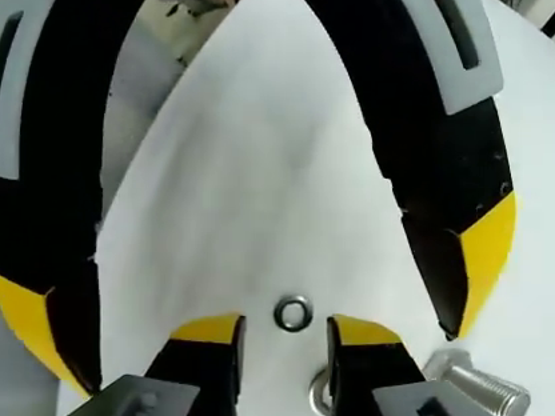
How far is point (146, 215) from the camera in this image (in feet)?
0.47

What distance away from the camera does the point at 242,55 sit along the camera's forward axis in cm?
16.8

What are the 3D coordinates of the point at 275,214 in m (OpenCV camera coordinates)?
(-0.001, 0.003, 0.144)

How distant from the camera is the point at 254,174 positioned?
14.9 cm

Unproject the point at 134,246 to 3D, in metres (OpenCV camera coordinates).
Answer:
(-0.079, 0.022, 0.141)

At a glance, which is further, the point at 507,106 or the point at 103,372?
the point at 507,106

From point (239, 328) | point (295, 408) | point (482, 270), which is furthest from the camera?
point (295, 408)

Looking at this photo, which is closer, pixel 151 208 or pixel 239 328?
pixel 239 328

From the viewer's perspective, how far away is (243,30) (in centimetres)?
17.3

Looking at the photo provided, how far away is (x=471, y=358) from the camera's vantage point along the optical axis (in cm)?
12.4

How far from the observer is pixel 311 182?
148mm

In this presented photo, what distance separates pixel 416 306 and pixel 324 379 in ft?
0.20

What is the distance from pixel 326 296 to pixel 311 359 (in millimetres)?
34

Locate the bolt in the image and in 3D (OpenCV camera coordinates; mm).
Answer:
(478,392), at (88, 83, 81)

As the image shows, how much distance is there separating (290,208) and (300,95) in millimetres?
70

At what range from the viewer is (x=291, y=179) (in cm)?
14.8

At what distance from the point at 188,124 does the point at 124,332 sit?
126mm

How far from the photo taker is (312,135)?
0.505ft
